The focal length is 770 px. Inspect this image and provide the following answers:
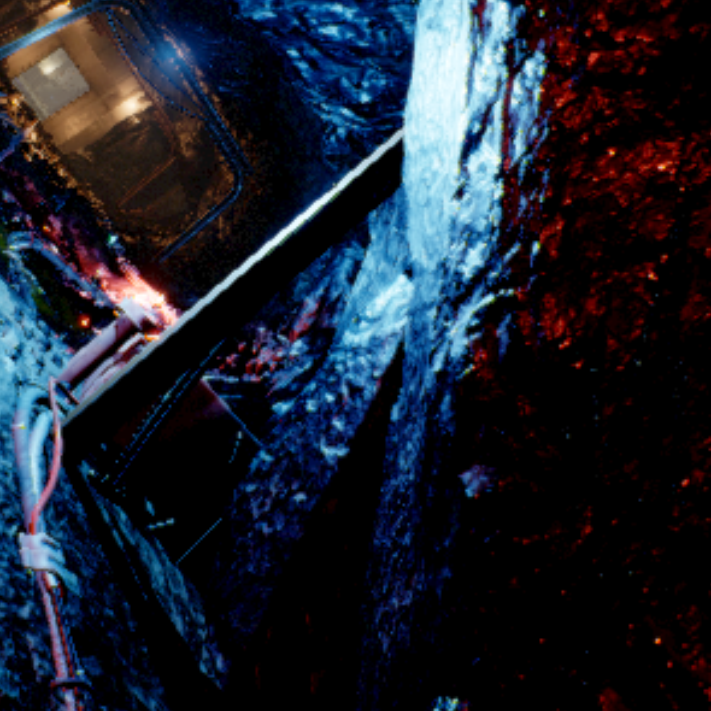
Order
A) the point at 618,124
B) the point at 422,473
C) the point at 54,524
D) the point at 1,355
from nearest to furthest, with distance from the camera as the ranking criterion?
the point at 618,124, the point at 422,473, the point at 54,524, the point at 1,355

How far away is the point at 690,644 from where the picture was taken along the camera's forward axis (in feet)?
6.43

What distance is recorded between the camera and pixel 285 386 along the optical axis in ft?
29.7

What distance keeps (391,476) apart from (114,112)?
25.6 meters

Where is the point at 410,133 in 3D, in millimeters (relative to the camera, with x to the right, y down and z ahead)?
(253, -1025, 3495)

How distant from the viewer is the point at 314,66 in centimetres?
778

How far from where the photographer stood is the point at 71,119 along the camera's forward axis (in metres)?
25.4

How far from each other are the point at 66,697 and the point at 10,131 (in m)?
12.9

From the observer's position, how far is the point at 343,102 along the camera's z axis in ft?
25.9

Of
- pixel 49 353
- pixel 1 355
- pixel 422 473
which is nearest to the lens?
pixel 422 473

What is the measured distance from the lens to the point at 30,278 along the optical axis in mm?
6592

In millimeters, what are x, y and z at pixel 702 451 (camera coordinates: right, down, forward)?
(776, 193, 1987)

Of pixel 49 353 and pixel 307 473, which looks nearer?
pixel 307 473

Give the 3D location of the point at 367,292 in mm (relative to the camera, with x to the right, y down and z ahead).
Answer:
(79, -537, 6362)

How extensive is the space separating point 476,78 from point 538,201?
0.53 metres

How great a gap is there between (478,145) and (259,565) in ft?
8.59

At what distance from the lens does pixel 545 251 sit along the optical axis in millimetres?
2063

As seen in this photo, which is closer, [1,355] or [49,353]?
[1,355]

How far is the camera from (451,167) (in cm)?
254

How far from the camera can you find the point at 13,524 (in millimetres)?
2836

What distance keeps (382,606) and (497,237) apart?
1.41 m

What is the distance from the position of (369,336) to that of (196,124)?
61.6 ft

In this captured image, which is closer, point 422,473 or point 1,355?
point 422,473
